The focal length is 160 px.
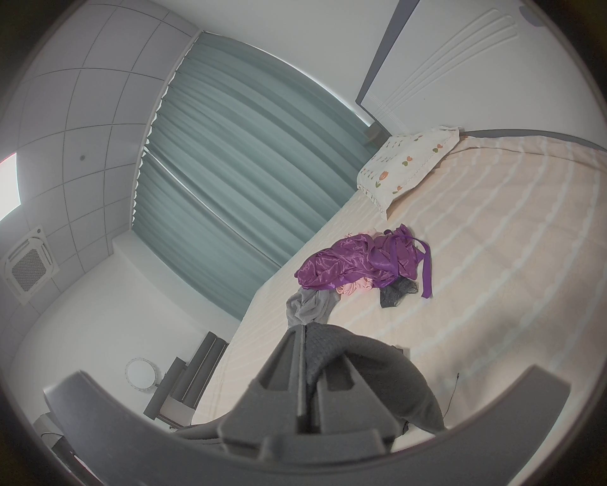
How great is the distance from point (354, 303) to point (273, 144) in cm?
148.9

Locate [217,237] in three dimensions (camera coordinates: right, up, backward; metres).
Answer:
(-1.081, 0.073, -1.921)

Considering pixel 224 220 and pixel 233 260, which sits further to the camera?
pixel 233 260

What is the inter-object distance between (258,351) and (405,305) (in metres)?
0.712

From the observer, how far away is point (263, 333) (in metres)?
0.799

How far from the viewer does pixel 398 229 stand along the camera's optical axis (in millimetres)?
420

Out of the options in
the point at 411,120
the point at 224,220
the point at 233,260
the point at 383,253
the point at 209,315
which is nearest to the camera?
the point at 383,253

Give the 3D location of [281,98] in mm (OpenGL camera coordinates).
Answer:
(-192, 1304, -1172)

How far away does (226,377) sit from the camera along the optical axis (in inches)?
29.11

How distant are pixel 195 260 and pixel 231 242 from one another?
0.822 meters

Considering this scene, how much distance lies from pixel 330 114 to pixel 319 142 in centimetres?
27.4

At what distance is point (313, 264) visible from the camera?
1.777 ft

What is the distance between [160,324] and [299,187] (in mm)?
2991

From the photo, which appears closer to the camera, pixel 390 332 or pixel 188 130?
pixel 390 332

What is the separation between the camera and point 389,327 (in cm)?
28.8

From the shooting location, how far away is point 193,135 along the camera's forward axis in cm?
138.3

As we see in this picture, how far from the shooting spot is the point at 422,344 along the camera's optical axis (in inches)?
8.23

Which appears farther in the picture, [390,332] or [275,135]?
[275,135]

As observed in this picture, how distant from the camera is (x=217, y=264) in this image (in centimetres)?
213.4

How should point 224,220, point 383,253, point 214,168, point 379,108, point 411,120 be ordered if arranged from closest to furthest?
point 383,253, point 411,120, point 379,108, point 214,168, point 224,220

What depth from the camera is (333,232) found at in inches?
39.53

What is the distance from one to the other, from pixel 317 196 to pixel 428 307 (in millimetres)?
1417

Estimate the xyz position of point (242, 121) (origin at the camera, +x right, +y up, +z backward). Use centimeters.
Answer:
(-58.6, 116.1, -129.3)
